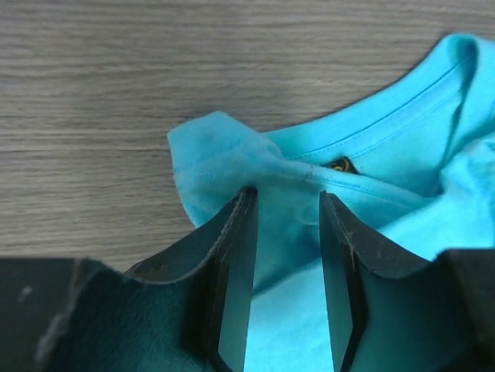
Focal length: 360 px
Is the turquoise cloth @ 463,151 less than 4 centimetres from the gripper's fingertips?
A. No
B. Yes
A.
